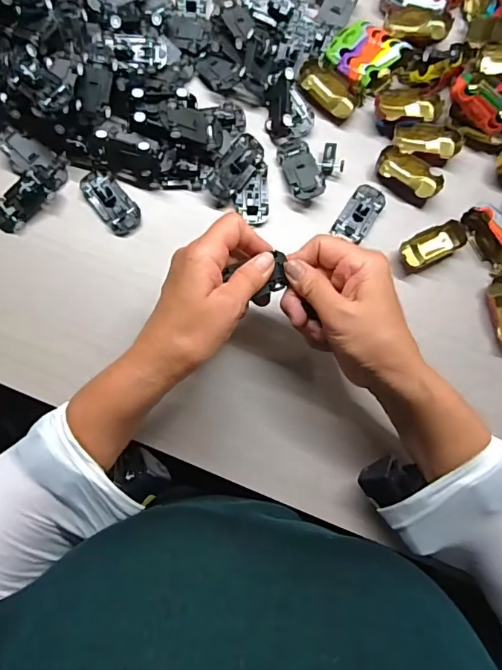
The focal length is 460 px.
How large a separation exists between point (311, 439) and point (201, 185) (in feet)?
0.830

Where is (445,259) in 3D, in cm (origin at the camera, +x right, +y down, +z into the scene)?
(18.4, -7.1, 44.4)

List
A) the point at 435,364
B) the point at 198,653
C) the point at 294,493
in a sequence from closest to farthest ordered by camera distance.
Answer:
the point at 198,653
the point at 294,493
the point at 435,364

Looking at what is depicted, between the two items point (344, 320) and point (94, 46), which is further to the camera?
point (94, 46)

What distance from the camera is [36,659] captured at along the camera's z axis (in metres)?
0.196

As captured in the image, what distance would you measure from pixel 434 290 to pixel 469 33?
0.274 meters

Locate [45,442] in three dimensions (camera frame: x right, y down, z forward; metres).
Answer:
(-0.138, 0.072, 0.307)

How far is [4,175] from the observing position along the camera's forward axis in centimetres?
42.1

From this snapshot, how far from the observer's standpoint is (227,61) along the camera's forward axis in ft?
1.460

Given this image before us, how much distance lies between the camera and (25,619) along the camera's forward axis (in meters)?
0.222

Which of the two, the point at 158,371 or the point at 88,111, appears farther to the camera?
the point at 88,111

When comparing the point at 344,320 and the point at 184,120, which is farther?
the point at 184,120

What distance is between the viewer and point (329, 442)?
403 millimetres

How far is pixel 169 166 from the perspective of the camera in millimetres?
423

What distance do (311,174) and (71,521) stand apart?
35.2 cm

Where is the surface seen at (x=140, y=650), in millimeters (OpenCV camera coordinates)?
(-47, 134, 195)

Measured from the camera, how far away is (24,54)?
39.9cm

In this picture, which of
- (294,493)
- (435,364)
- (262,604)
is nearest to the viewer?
(262,604)

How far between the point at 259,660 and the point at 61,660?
0.084 metres

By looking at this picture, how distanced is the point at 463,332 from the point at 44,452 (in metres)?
0.367

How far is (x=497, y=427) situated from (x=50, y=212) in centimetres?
45.3

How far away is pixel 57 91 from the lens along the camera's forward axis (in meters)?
0.377

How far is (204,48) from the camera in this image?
1.457ft
